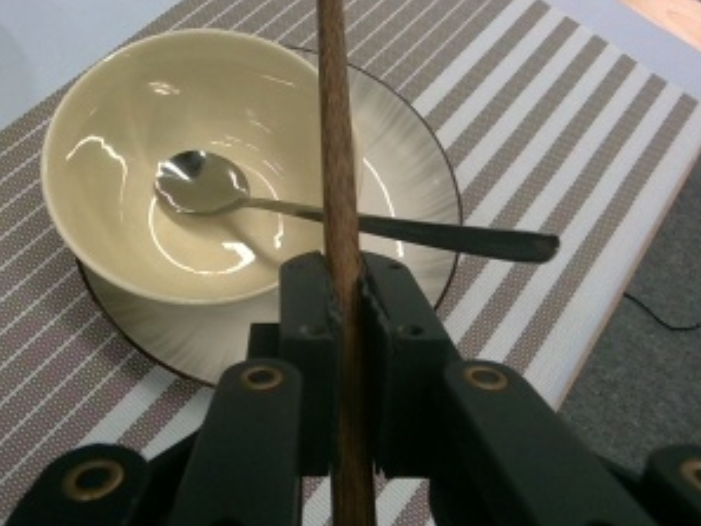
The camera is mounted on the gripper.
Q1. Tell me the distance from the viewpoint to pixel (x=636, y=246).
A. 61.7 cm
B. 124.8 cm
C. 30.5 cm
A1. C

Q2. Report the depth value at the cream bowl @ (x=149, y=161).
A. 37.8 cm
B. 23.7 cm
A2. B

Q3. Please report how much more distance separates the camera from pixel (x=291, y=8) than from pixel (x=246, y=321).
A. 15.2 cm
B. 4.8 cm
C. 2.7 cm
D. 8.5 cm
A3. D

Q4. For this image, determine the depth of pixel (x=418, y=123).
A. 48.2 cm
B. 26.8 cm
A4. B

Q5. i need the depth for pixel (x=456, y=67)
A. 14.4 cm
B. 32.9 cm
C. 21.8 cm
D. 9.5 cm
A5. B

